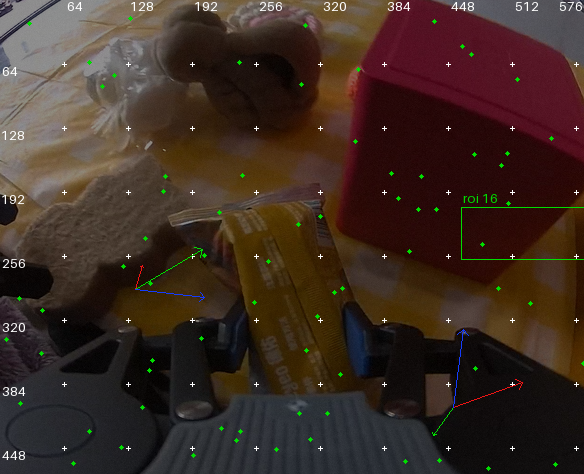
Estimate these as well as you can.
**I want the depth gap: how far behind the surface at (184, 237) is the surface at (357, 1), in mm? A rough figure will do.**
264 mm

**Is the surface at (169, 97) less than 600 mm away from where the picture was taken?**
Yes

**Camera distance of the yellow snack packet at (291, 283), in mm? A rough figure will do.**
133 mm

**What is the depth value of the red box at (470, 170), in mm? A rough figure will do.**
140 mm

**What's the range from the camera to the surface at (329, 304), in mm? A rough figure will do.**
133 mm

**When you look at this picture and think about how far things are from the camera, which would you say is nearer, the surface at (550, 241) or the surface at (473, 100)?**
The surface at (473, 100)

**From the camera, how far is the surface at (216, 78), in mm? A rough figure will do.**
232 mm

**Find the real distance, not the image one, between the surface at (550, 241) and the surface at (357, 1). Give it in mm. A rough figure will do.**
403 mm

